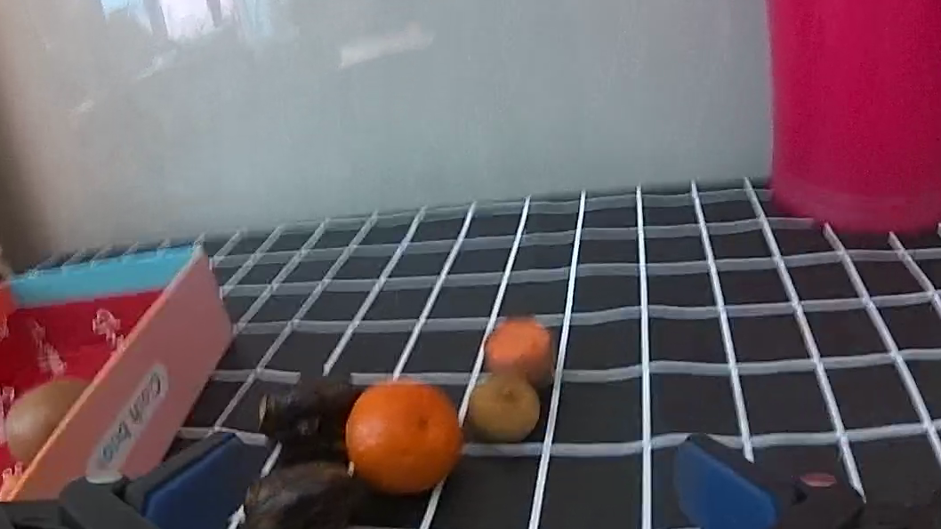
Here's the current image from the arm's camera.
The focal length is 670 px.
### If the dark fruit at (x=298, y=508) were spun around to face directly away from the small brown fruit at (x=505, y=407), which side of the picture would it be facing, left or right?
Left.

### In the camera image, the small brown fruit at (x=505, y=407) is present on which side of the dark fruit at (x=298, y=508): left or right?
Right.

